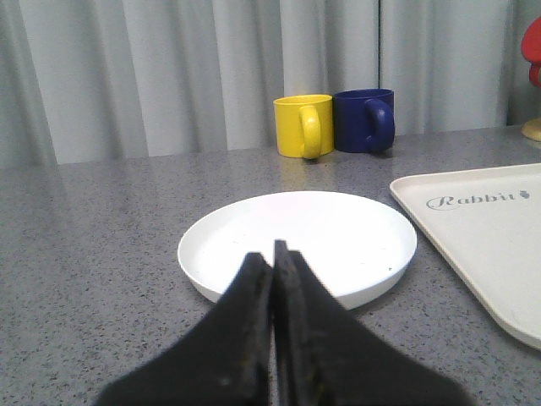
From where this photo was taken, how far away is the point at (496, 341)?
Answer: It's about 22.8 cm away.
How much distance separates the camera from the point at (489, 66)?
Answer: Roughly 64.4 cm.
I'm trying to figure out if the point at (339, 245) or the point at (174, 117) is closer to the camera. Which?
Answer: The point at (339, 245).
